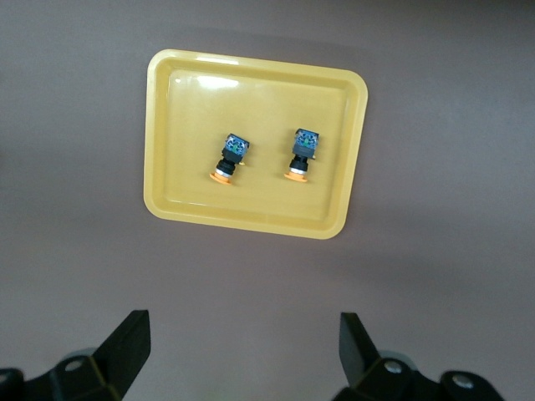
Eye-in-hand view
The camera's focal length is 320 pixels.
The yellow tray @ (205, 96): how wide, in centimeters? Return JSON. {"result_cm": 33.5}
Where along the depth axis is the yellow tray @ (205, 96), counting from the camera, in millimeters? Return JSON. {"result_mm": 520}
